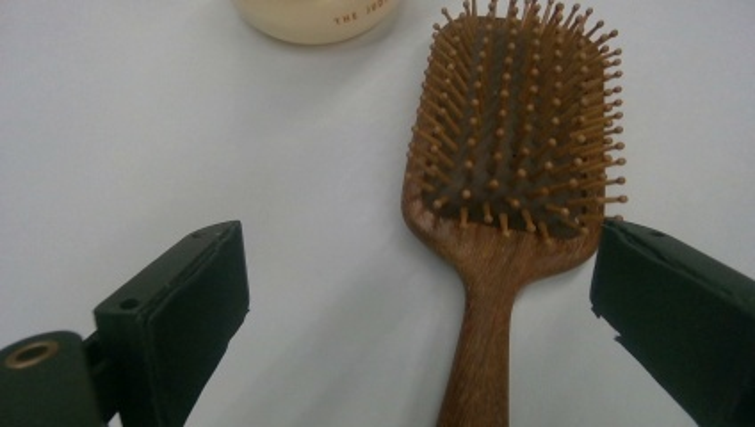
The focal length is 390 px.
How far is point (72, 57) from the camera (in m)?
0.217
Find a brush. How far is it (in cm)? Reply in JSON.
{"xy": [515, 130], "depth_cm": 16.0}
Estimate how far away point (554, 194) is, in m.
0.152
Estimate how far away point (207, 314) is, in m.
0.076
